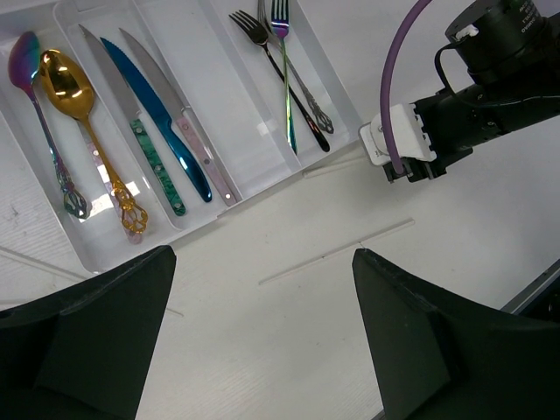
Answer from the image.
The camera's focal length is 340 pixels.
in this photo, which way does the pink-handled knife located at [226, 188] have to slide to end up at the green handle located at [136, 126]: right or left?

left

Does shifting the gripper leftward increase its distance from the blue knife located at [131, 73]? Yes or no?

no

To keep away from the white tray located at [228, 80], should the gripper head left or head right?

right

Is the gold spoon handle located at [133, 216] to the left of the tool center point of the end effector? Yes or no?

yes

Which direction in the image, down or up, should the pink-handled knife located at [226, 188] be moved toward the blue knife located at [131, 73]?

up

